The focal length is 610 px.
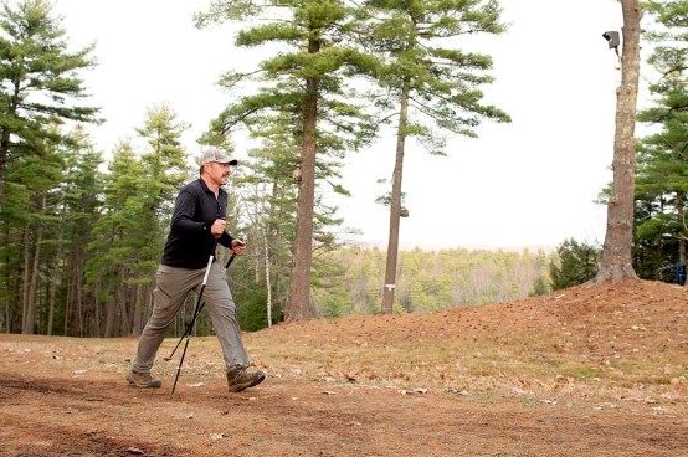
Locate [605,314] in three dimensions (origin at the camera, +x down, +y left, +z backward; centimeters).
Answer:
(154, -467, -1087)

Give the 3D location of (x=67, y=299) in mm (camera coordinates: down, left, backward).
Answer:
(5618, 21853, -48758)

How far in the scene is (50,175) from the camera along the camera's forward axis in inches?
1080

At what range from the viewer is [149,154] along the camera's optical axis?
118ft

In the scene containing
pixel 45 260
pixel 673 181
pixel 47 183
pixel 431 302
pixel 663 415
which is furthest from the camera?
pixel 431 302

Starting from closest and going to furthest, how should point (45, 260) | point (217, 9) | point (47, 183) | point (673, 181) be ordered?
point (217, 9) < point (673, 181) < point (47, 183) < point (45, 260)

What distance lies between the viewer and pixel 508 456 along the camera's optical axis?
3733mm

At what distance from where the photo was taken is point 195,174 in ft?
133

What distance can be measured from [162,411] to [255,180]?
28.2 metres

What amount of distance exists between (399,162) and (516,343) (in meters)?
11.9

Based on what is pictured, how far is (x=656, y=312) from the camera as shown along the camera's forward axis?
34.8ft

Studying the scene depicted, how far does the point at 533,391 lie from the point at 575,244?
24.8 metres

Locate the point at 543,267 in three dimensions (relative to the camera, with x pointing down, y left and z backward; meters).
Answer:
(5.08, -26.05, -79.42)

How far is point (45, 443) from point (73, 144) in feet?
87.7

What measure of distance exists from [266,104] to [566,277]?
1866cm

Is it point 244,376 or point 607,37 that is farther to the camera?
point 607,37

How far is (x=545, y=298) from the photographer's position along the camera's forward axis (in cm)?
1261

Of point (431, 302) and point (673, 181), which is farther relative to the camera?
point (431, 302)

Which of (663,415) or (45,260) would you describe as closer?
(663,415)

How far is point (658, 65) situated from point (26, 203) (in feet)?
107

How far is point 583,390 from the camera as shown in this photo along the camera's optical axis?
6778 mm

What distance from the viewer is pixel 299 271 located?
1718cm

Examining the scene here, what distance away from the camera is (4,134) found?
25.4 meters
